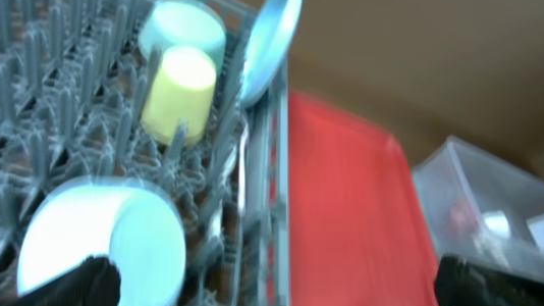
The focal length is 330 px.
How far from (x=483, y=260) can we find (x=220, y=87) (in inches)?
19.28

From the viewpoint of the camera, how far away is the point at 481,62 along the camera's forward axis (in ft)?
2.418

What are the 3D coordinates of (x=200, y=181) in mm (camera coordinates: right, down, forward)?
(-84, 33, 389)

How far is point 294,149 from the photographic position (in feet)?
1.681

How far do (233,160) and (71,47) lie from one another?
0.830ft

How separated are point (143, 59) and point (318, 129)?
0.969ft

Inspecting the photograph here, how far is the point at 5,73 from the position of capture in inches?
11.11

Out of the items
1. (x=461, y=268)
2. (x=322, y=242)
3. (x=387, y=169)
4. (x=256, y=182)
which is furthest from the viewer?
(x=387, y=169)

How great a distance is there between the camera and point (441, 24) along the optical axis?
26.60 inches

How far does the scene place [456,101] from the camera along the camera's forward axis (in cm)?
81.7

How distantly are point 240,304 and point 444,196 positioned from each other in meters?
0.388

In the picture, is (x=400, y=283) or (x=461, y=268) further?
(x=400, y=283)

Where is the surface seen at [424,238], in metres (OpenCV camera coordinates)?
(0.244, 0.136, 0.522)

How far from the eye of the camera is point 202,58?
35.3cm

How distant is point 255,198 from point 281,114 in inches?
4.12

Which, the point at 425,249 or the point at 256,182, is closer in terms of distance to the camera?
the point at 256,182

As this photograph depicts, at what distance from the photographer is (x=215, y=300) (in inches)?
12.48

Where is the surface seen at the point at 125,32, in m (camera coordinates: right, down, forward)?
(-0.204, -0.168, 0.463)

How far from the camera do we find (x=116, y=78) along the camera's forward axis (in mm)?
420

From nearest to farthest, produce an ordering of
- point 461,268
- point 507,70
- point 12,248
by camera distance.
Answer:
point 461,268
point 12,248
point 507,70

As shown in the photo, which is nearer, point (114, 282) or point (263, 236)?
point (114, 282)

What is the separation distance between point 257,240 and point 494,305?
0.291 m

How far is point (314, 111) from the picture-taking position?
589 millimetres
